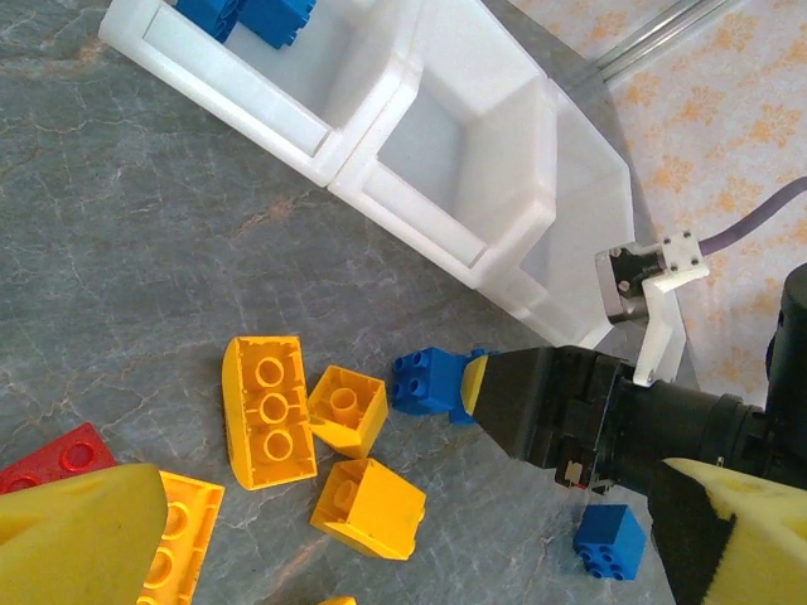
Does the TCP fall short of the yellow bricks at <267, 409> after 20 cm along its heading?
nope

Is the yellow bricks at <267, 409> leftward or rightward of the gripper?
Pretty sure it's left.

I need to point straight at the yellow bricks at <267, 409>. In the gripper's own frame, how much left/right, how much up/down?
The gripper should go 6.0 cm left and 6.5 cm down.

